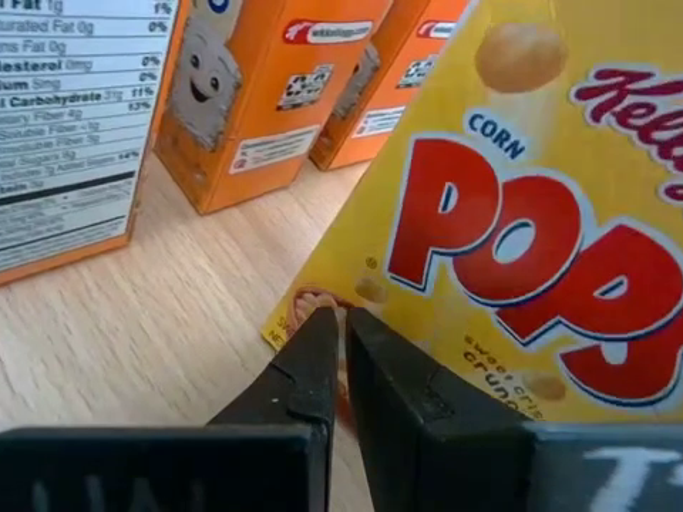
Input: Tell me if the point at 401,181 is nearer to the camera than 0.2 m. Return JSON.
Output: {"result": true}
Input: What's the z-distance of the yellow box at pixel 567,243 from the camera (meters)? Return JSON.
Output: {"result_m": 0.080}
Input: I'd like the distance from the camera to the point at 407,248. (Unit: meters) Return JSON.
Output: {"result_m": 0.099}
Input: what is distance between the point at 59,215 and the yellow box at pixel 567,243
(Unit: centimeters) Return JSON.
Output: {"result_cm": 10.7}
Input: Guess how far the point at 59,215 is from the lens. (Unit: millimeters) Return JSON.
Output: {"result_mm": 103}
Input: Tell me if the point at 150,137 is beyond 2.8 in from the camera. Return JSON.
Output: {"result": true}
